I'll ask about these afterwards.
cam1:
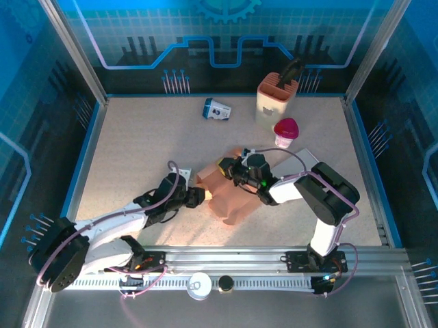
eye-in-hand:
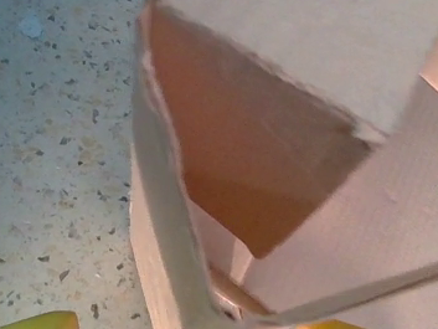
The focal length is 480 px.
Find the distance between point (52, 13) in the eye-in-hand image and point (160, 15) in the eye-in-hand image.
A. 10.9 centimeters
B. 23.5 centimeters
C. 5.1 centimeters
A
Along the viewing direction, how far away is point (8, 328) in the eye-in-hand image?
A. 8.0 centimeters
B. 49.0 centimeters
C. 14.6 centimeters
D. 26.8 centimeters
A
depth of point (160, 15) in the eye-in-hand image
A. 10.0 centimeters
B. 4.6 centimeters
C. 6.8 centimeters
C
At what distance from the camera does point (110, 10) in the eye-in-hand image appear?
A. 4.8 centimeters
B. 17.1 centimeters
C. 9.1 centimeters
B
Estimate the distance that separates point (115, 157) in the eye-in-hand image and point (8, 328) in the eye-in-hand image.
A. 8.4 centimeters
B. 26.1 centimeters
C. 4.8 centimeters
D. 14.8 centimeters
A
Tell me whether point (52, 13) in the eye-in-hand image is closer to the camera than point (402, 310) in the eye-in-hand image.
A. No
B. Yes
B
